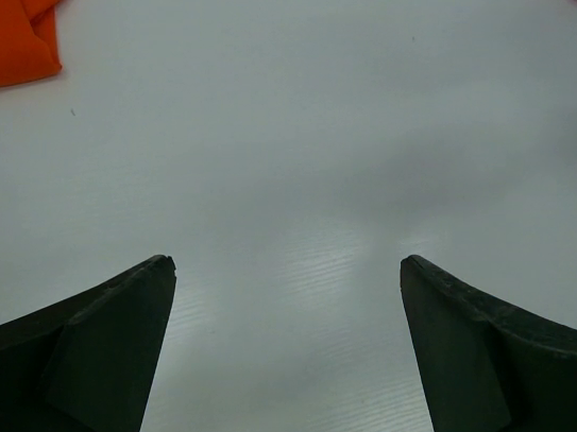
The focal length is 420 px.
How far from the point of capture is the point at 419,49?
468 millimetres

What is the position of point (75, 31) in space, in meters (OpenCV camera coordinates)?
(-0.199, -0.174, 0.395)

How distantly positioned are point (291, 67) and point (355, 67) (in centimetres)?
7.1

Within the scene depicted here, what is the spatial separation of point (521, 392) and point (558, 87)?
55.1cm

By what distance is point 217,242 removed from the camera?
36.3 centimetres

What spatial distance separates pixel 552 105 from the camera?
48.3 centimetres

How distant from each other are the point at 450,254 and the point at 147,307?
13.43 inches

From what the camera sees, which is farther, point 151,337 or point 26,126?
point 26,126

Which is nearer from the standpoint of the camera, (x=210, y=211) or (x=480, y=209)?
(x=210, y=211)

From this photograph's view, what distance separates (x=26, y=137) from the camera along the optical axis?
358 mm

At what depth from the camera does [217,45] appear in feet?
1.38

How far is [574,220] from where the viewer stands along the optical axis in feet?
1.45

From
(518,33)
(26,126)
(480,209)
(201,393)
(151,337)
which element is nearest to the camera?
(151,337)

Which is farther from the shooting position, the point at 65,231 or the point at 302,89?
the point at 302,89

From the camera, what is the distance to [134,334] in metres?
0.12

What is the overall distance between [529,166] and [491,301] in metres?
0.42

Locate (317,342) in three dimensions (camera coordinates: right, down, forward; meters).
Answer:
(0.025, 0.108, 0.354)

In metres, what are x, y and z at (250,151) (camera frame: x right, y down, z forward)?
(-0.036, -0.061, 0.393)

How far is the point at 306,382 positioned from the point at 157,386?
11.8 centimetres

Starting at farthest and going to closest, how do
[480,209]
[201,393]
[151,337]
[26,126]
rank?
1. [480,209]
2. [26,126]
3. [201,393]
4. [151,337]

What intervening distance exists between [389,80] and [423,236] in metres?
0.17

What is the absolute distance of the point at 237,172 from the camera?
1.261 feet

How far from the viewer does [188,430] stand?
0.32 m
